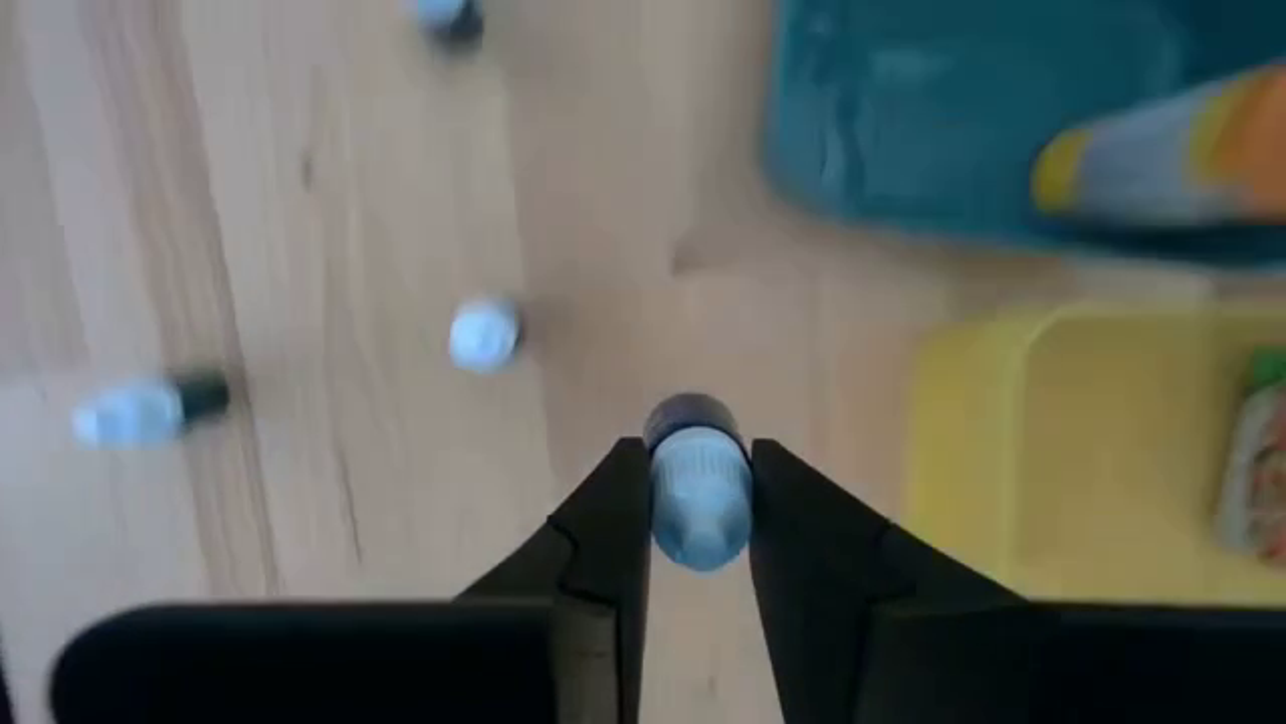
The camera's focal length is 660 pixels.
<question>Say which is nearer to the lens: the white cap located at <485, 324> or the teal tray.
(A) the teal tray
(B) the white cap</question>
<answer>B</answer>
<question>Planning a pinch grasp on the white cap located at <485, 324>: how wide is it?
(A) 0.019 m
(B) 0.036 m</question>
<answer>A</answer>
